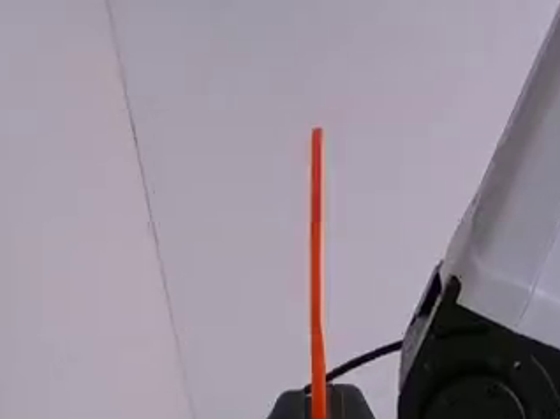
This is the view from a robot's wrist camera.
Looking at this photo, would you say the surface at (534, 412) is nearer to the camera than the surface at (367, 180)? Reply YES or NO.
YES.

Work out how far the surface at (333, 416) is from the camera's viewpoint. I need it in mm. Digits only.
82

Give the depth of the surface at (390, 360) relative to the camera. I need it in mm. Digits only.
866

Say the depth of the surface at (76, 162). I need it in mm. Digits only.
686

